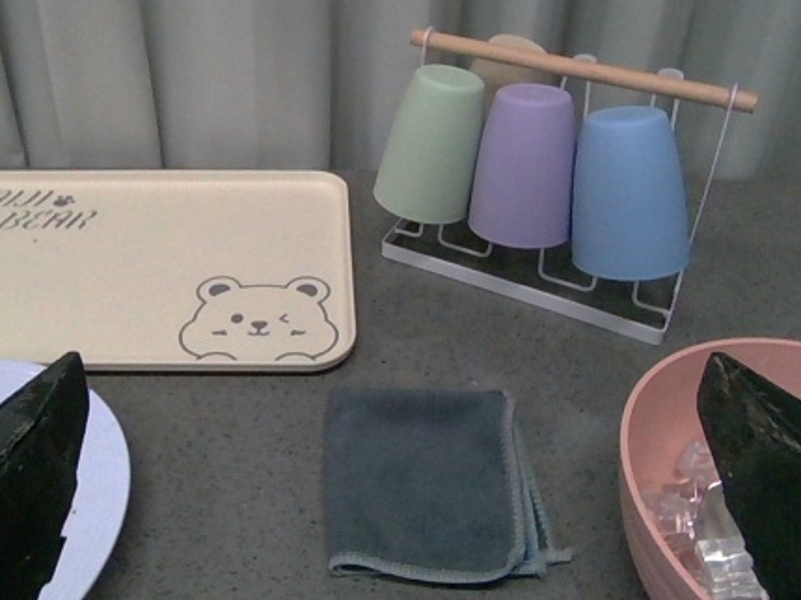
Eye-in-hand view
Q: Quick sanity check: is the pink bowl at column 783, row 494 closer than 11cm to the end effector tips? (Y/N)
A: Y
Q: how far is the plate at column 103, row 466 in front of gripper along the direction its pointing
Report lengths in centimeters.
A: 20.7cm from the fingertips.
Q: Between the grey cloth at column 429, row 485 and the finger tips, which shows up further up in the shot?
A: The finger tips are further up in the shot.
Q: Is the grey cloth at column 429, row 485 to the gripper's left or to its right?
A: Right, no doubt.
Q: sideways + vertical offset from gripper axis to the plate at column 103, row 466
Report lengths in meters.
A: The gripper should go 0.128m to the left and 0.263m down.
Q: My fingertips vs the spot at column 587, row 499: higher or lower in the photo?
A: The fingertips are higher in the photo.
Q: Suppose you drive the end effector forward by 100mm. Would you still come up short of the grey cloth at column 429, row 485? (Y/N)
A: Y
